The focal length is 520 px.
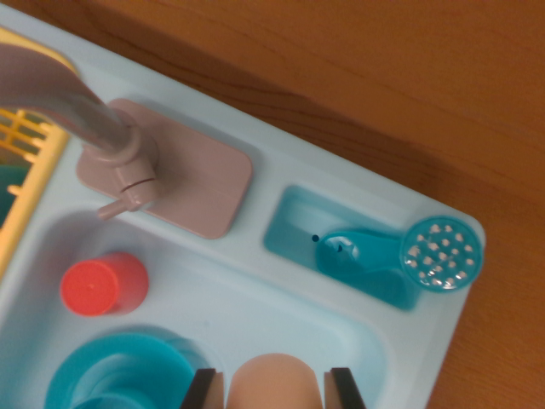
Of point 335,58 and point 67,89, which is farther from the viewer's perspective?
point 335,58

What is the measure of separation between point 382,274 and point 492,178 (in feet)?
0.487

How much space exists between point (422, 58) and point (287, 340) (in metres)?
0.234

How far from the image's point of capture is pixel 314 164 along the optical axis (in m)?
0.291

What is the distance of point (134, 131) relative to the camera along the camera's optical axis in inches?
8.97

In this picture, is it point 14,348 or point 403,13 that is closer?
point 14,348

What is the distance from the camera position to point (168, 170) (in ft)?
0.881

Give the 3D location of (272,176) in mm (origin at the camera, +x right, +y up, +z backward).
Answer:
(-2, 19, -288)

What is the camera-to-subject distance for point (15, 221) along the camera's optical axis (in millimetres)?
272

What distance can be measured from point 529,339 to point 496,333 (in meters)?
0.024

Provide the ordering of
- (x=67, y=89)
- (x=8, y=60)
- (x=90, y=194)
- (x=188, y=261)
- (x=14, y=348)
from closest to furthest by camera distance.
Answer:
(x=8, y=60) → (x=67, y=89) → (x=90, y=194) → (x=14, y=348) → (x=188, y=261)

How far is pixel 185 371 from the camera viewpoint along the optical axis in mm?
325

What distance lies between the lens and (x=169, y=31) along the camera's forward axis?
1.287 feet

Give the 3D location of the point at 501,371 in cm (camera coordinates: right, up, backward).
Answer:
(16.6, -11.8, -38.6)

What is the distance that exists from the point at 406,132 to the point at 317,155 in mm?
132

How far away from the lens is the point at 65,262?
318 millimetres

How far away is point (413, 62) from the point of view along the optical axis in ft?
1.307

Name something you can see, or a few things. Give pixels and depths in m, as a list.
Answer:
- yellow rack (25, 144): 0.316 m
- grey faucet (111, 144): 0.215 m
- rounded peach-coloured detergent bottle (274, 383): 0.147 m
- pale blue sink basin (255, 298): 0.343 m
- teal strainer scoop (409, 256): 0.278 m
- wooden table (383, 68): 0.397 m
